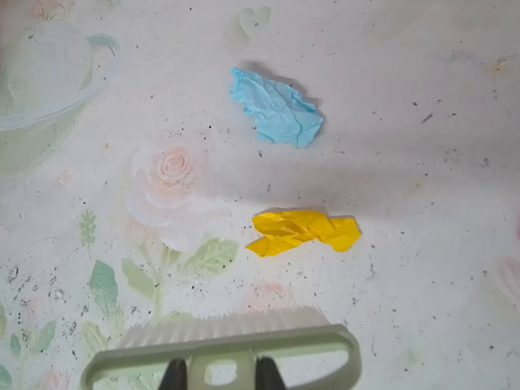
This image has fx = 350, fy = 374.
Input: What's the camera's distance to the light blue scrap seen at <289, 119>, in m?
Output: 0.299m
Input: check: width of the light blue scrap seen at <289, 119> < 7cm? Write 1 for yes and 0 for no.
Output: 1
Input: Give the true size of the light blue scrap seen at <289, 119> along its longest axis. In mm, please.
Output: 85mm
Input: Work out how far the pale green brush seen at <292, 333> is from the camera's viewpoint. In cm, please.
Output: 10.4cm
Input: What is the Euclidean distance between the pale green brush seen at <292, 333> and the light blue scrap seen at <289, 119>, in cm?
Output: 21.7cm
